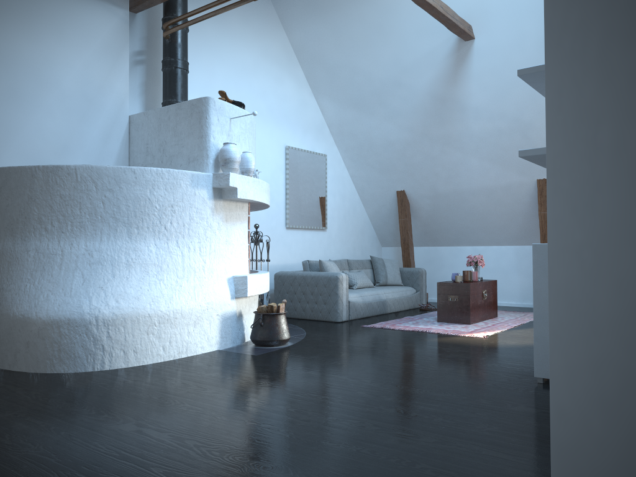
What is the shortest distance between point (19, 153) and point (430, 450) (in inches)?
169

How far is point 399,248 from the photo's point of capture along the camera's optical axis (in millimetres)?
9868

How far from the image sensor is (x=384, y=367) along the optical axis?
163 inches

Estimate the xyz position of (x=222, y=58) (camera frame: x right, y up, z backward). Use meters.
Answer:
(-1.23, 2.31, -7.04)

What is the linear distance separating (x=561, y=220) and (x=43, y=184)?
4.11 m

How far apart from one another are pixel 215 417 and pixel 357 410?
768mm

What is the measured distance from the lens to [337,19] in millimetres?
7510

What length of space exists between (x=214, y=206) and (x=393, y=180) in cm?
449

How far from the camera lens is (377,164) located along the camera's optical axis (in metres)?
8.85

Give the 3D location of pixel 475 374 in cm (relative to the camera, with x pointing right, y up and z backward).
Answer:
(111, -96, -389)

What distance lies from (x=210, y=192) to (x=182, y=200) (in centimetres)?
31

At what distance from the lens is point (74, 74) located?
5271mm

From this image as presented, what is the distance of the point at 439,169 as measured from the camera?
8344 mm

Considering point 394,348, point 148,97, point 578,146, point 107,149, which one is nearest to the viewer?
point 578,146

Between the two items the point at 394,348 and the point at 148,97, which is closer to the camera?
the point at 394,348

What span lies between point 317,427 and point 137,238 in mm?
2537

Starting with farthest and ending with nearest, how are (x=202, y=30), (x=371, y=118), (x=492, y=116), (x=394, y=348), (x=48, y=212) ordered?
(x=371, y=118)
(x=492, y=116)
(x=202, y=30)
(x=394, y=348)
(x=48, y=212)

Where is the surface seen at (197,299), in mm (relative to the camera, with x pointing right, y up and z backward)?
(-1038, -521, -4735)

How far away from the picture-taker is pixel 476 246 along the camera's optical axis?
900cm

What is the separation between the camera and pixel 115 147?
18.4ft

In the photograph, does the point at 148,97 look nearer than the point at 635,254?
No

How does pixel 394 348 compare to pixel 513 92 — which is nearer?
pixel 394 348

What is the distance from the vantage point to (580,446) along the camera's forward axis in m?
1.56
